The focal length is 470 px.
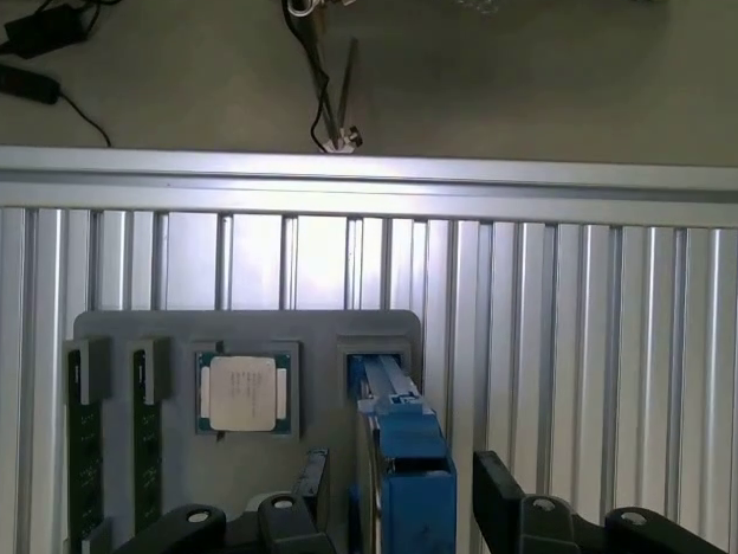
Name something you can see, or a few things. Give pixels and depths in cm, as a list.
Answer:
- disk (408, 477): 12.0 cm

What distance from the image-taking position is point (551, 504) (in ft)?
0.316

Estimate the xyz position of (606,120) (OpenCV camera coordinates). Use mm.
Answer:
(594, -393, 1166)

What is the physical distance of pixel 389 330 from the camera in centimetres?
27.3

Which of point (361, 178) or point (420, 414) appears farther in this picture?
point (361, 178)

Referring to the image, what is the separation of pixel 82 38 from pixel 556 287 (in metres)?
1.305

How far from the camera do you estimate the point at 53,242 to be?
0.279 meters

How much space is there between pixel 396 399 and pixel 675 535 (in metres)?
0.082

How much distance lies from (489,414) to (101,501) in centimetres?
23.4

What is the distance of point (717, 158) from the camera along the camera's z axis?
3.830ft

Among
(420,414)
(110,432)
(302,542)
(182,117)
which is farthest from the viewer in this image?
(182,117)

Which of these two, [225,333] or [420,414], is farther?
[225,333]

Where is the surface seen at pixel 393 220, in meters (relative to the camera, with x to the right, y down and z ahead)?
(0.015, -0.034, 0.283)

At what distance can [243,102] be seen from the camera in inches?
44.75

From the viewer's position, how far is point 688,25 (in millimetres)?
1183

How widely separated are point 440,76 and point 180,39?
648 millimetres

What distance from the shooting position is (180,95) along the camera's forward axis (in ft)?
3.712

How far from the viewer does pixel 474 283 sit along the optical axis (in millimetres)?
282
